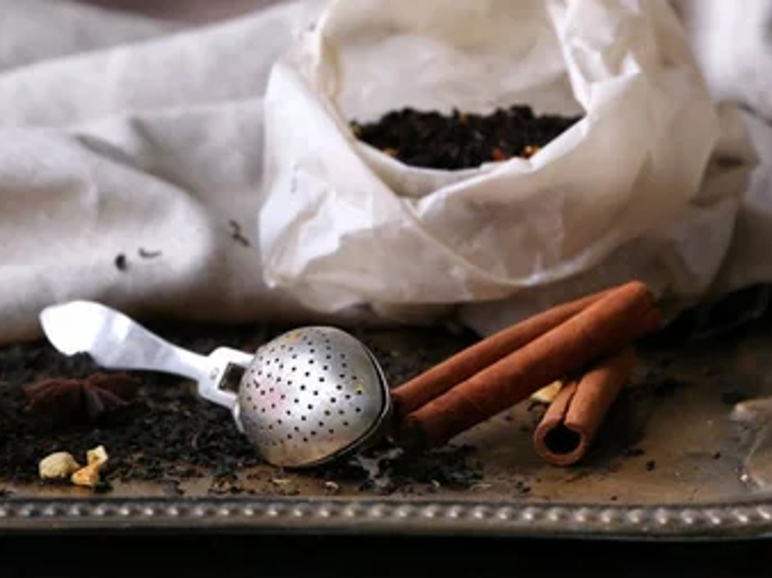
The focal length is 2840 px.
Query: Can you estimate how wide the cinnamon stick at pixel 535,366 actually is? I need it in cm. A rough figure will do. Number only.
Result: 1
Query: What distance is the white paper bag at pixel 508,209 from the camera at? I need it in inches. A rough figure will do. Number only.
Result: 31
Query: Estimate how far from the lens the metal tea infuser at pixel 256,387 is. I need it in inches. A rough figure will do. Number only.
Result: 27
